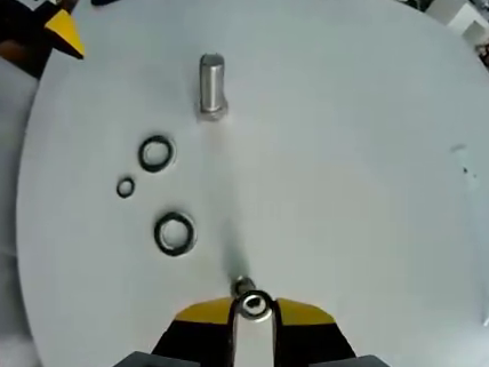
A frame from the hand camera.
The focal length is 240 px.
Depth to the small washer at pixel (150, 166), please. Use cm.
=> 19.6
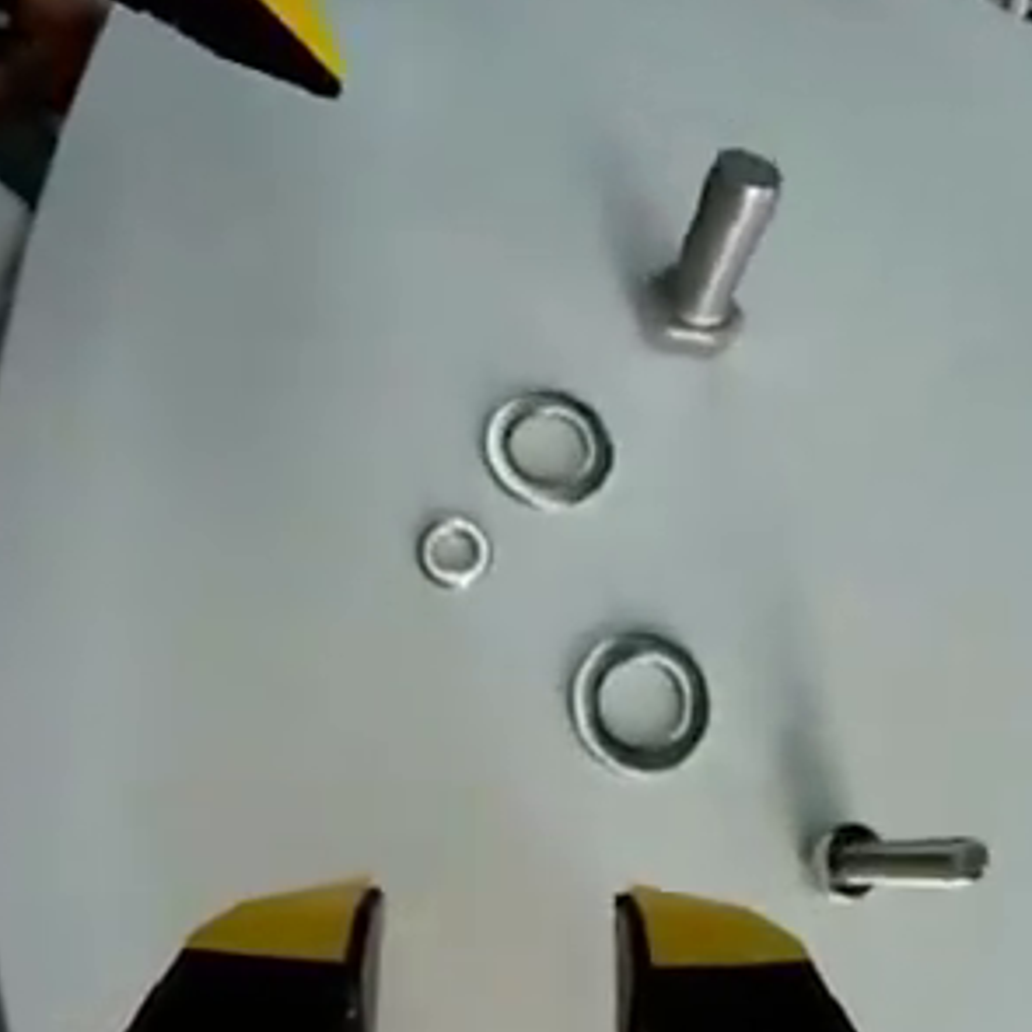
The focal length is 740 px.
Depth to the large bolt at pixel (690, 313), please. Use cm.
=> 20.0
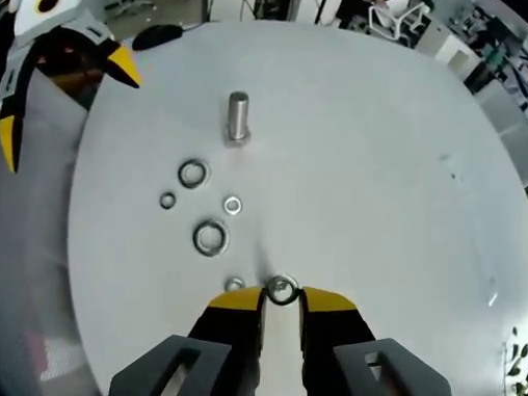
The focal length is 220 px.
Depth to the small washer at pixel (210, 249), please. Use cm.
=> 19.4
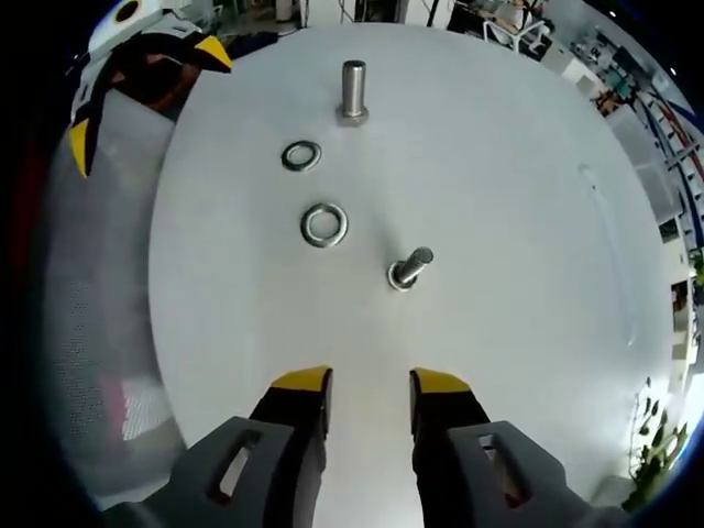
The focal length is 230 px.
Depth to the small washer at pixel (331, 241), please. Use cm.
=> 16.3
